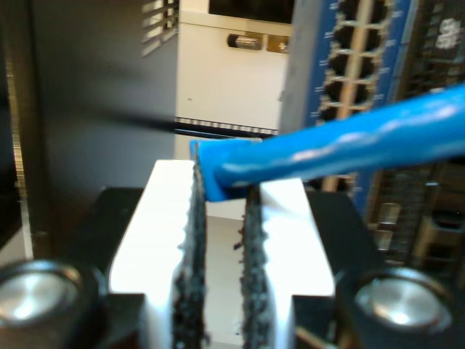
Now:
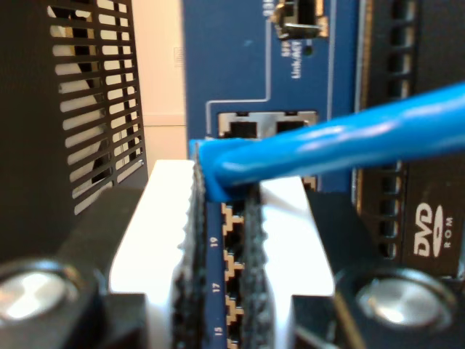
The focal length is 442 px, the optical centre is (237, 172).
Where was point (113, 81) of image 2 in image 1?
out of view
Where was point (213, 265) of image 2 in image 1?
[319, 63]
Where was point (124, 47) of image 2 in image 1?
out of view
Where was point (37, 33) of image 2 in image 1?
out of view
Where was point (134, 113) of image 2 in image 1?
out of view
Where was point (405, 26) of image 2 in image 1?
out of view
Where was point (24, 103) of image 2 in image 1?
out of view
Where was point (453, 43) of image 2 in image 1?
out of view
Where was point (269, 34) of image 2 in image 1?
out of view
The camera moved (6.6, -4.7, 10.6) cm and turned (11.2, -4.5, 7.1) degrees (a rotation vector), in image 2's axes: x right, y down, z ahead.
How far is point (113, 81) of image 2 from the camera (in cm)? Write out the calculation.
Same point in image 1: out of view, so can't triangulate
Depth ≈ 47.3 cm
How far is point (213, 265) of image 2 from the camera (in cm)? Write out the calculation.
Same point in image 1: (319, 63)
Lens distortion: small
Corrected for the turn = (319, 63) rotated by (-11.2, 4.5, -7.1) degrees = (344, 139)
Parallax in x = 344 - 213 = 131 px
Pixels from centre = 344 - 237 = 107 px
Depth = (focal length · move right - pixels from centre · move ahead) / parallax = (442 · 6.6 - 107 · 10.6) / 131 = (2917.2 - 1134.2) / 131 = 1783 / 131 = 13.6 cm
